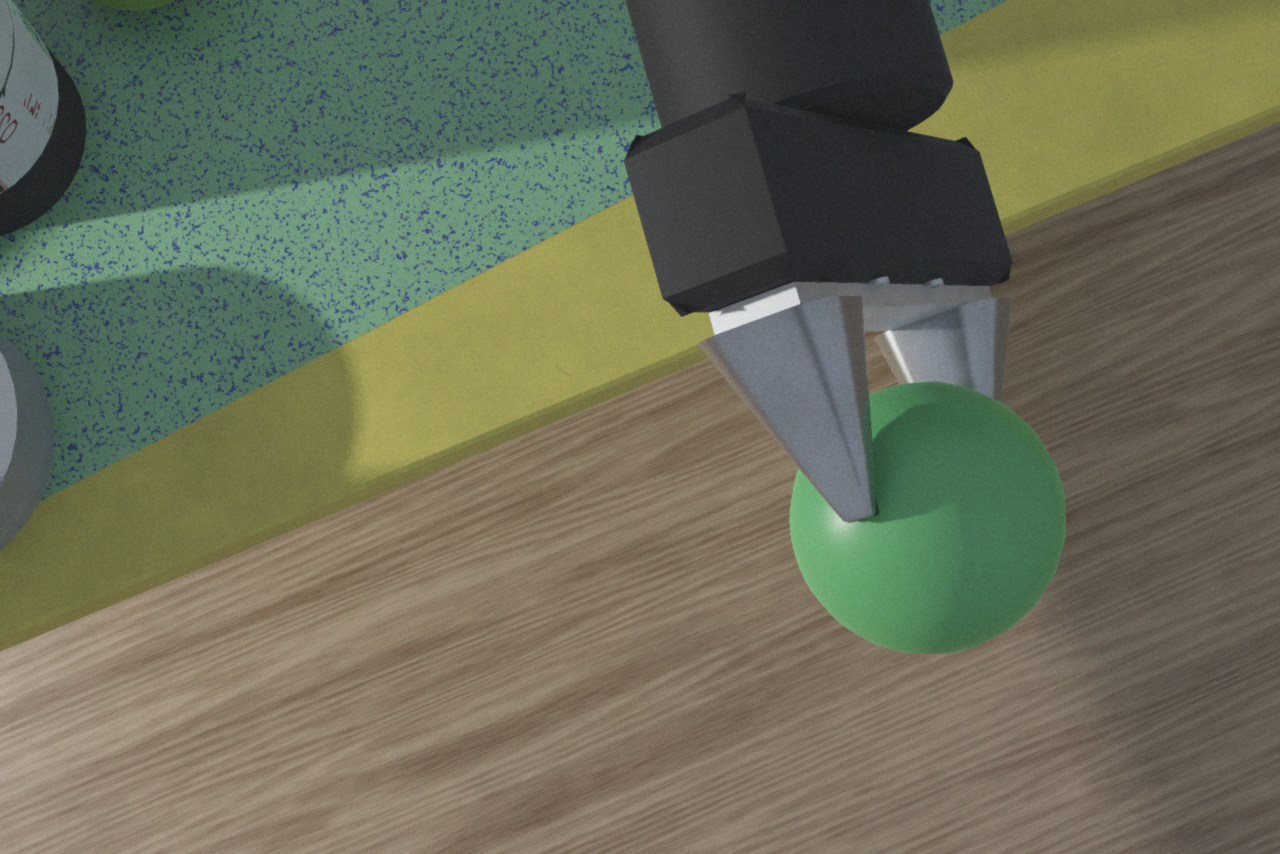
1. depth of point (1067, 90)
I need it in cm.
Around 77.1 cm.
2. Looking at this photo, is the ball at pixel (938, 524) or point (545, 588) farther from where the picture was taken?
That would be point (545, 588).
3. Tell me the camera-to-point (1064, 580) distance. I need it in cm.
Estimated at 139.3 cm.
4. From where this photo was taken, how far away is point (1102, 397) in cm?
Estimated at 141.7 cm.
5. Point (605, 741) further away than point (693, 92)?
Yes
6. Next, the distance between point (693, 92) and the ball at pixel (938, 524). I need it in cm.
About 11.8 cm apart.
